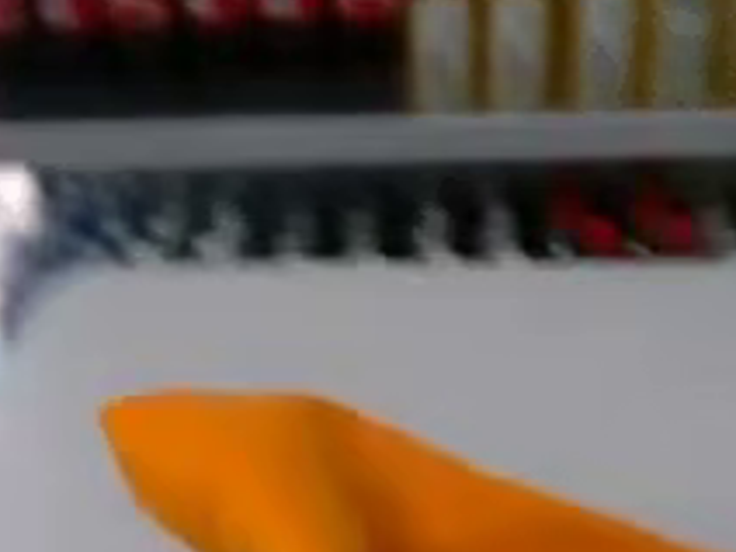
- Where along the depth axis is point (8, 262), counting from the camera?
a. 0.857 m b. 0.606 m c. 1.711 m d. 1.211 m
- d
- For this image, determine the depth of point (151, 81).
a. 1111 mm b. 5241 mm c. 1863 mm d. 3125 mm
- a
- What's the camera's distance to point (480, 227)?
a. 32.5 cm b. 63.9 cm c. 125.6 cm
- c
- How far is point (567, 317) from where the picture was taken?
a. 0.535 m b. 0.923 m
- a
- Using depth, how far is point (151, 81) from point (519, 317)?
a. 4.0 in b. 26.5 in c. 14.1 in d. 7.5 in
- b
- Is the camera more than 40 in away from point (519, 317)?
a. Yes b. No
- b
